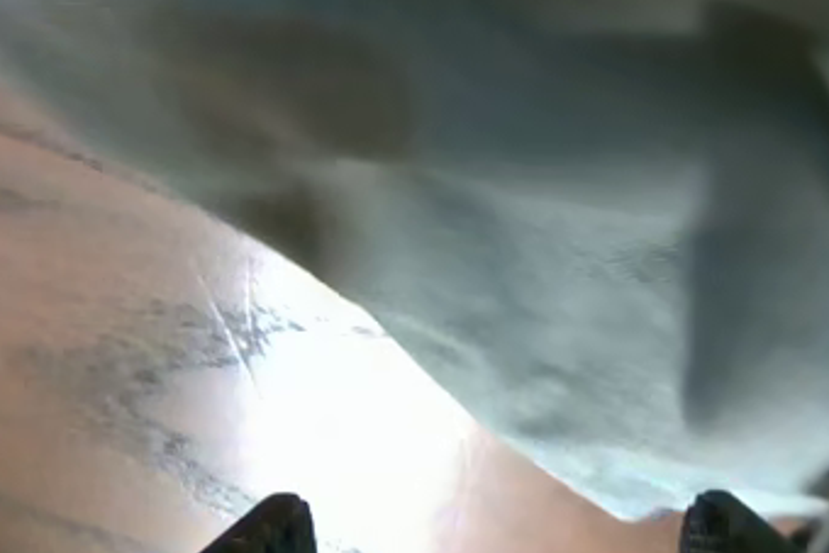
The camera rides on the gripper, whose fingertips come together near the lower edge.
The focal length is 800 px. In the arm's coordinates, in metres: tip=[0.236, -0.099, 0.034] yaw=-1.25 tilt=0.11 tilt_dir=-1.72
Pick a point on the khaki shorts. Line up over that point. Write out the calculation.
Khaki shorts: pixel (569, 230)
Going straight down, the gripper lands at: (470, 321)
Offset right in the picture ≈ 0.016 m
Offset up in the picture ≈ 0.017 m
Picture right, in the arm's axes = (cos(yaw), sin(yaw)) = (cos(-1.25), sin(-1.25)) = (0.315, -0.949)
Picture up, in the arm's axes = (-sin(yaw), cos(yaw)) = (0.949, 0.315)
Move = offset right × picture right + offset up × picture up = 0.016 × (0.315, -0.949) + 0.017 × (0.949, 0.315) = (0.021, -0.010) m
Goal = tip + move = (0.236, -0.099) + (0.021, -0.010) = (0.257, -0.109) m
Distance to move = √(0.021² + (-0.010)²) = 0.023 m
Lined up already (within 0.02 m)? 0.023 ≥ 0.02, so no
